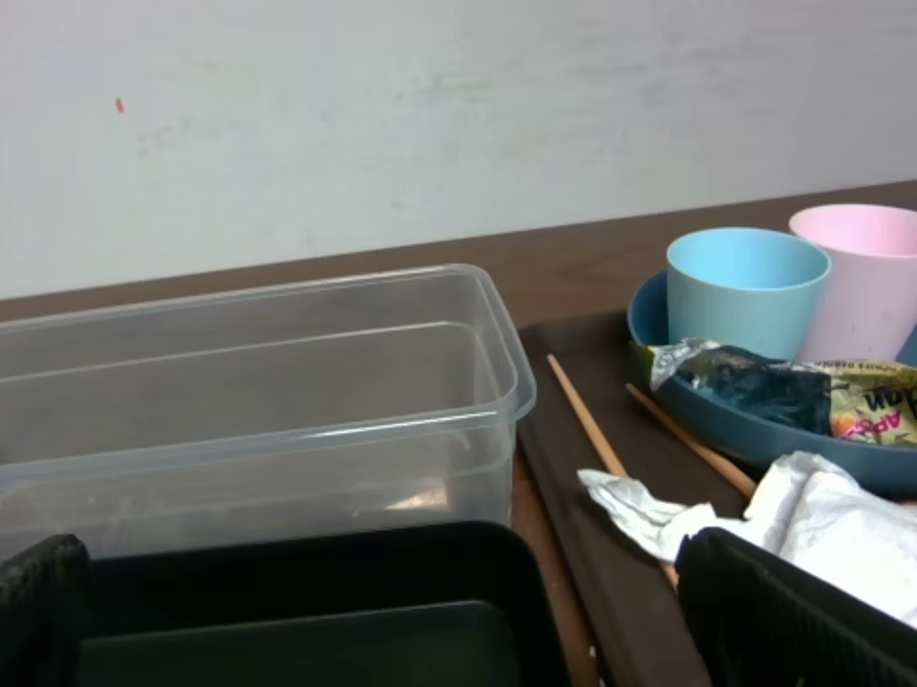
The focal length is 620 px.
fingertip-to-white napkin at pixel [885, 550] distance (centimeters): 25
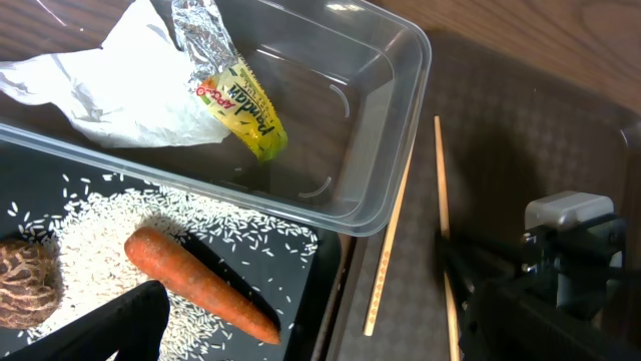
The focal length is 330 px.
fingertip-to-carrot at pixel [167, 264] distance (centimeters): 17
